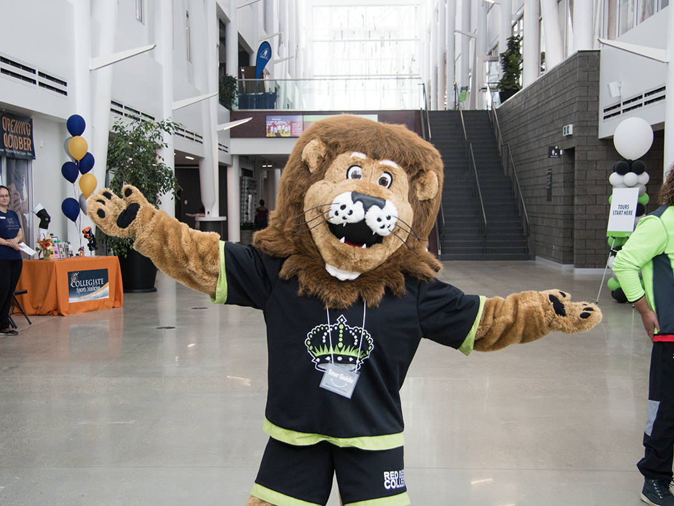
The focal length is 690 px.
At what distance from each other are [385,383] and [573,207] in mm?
12291

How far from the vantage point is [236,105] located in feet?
71.8

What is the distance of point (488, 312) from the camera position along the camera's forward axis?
2.15 meters

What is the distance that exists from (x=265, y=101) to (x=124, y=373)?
57.3ft

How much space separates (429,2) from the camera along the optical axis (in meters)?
43.4

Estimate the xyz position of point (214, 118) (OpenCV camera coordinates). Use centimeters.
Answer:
(-340, -372, 1908)

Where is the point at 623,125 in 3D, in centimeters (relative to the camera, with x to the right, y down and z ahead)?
(364, -162, 883)

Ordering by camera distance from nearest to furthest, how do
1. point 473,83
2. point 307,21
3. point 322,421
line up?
point 322,421 → point 473,83 → point 307,21

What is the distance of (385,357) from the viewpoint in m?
1.98

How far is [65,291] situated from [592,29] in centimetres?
1116

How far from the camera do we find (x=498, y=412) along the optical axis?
176 inches

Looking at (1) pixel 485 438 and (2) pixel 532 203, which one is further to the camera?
(2) pixel 532 203

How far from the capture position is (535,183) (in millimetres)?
15925

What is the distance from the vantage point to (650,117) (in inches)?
423

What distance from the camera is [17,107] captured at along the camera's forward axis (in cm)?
838

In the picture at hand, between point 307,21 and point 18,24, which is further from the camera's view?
point 307,21

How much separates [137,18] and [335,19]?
134 feet

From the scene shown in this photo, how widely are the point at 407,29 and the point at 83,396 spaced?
51.1 m

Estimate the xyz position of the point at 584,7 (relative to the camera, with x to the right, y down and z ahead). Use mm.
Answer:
(4717, -4663, 13200)

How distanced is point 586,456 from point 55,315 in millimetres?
6557

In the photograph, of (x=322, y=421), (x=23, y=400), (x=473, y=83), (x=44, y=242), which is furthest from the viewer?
(x=473, y=83)

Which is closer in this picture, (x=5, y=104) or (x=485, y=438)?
(x=485, y=438)

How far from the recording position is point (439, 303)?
6.85ft
